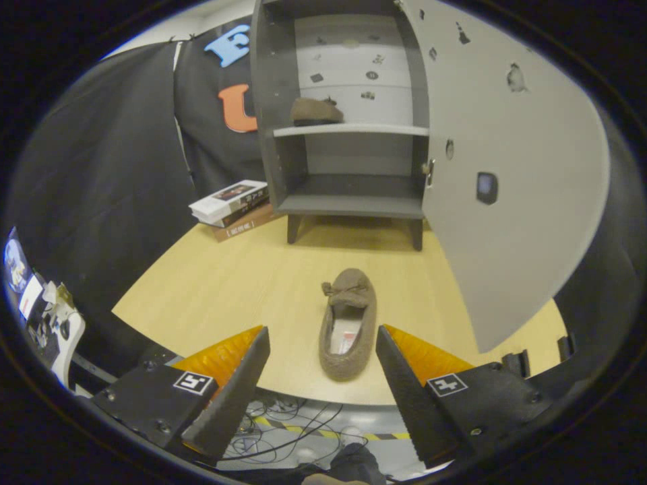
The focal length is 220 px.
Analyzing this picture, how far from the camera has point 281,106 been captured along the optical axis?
0.436 m

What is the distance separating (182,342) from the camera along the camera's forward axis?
12.41 inches

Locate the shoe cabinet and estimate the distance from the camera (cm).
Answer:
(350, 114), 56.1 cm

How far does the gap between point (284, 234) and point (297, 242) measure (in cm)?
6.5

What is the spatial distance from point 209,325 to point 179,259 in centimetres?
33.2

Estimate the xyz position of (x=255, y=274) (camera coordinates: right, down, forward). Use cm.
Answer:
(-15.8, 8.5, 49.3)

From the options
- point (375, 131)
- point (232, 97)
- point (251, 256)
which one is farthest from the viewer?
point (232, 97)

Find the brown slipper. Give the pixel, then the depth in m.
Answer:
[348, 322], 0.353 m

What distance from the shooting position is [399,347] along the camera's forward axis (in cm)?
11.0

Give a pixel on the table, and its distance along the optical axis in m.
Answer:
(209, 283), 0.471 m

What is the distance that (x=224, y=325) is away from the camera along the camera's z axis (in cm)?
35.7

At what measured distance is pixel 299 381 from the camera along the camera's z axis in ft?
0.853

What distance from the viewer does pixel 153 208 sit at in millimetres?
819

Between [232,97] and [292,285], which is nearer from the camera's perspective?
[292,285]

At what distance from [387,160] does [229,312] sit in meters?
0.666

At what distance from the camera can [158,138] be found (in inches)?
27.83

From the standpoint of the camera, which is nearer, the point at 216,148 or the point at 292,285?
the point at 292,285

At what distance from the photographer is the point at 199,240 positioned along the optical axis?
66.3 centimetres

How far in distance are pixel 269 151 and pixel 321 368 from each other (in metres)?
0.481

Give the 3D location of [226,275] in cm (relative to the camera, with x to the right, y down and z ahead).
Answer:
(-23.6, 9.1, 49.4)
